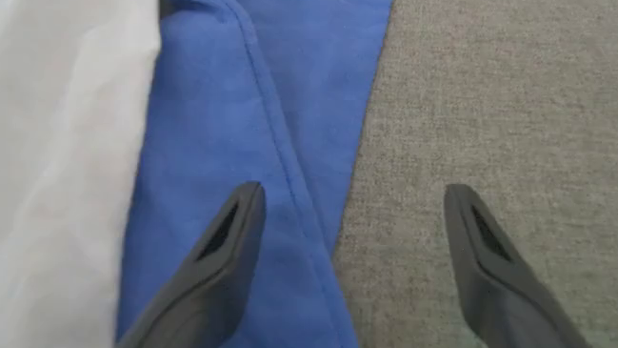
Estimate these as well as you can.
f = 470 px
Checking: how far is the surface at (532, 331) from the surface at (566, 0)?

About 6.6 inches

What's farther from the viewpoint: the surface at (191, 177) or the surface at (566, 0)?

The surface at (566, 0)

What distance separates the surface at (185, 309) from the camera?

About 3.0 inches

Please tell me the depth of the surface at (532, 331) as seen from the camera.

About 2.7 inches

the depth at the surface at (450, 61)?

About 6.1 inches

